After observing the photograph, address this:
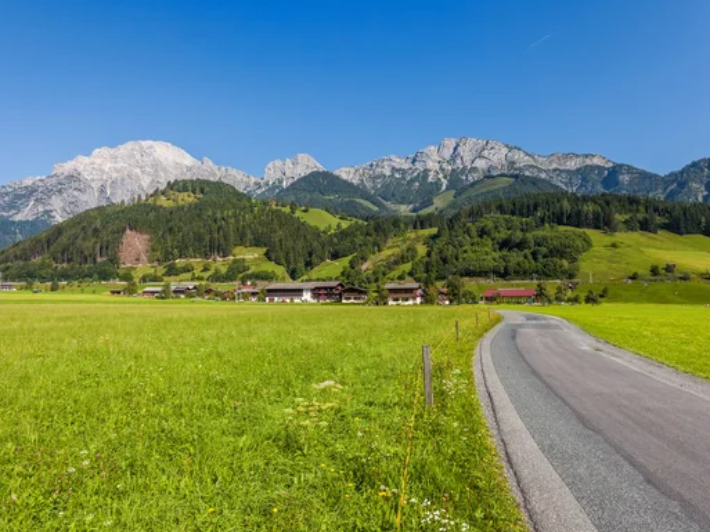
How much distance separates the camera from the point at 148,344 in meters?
26.1

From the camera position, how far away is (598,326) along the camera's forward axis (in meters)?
51.0

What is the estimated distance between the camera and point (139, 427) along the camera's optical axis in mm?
10089

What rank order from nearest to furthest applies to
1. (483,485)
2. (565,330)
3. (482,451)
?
(483,485) → (482,451) → (565,330)

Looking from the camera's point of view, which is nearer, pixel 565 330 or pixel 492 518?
pixel 492 518

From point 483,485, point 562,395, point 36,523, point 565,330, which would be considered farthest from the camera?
point 565,330

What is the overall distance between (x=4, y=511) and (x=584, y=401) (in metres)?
16.5

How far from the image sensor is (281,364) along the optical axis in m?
19.9

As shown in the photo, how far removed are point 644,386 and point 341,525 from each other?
1715 cm

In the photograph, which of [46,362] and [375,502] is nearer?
[375,502]

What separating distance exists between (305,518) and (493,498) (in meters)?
3.40

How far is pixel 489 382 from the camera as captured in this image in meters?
18.5

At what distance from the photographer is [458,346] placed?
3131cm

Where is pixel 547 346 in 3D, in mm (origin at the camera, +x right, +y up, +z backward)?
(15089, -6374, -32873)

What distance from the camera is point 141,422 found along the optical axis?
414 inches

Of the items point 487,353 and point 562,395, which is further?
point 487,353

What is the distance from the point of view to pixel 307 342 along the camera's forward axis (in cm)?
2941

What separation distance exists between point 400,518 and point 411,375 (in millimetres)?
11804

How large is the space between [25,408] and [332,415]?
8834mm

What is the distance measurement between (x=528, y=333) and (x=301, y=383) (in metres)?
34.6

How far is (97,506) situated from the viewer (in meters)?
6.45

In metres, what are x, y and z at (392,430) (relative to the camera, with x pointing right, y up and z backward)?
(0.95, -4.29, -10.69)

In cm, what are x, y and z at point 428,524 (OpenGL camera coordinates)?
(113, -403, -643)
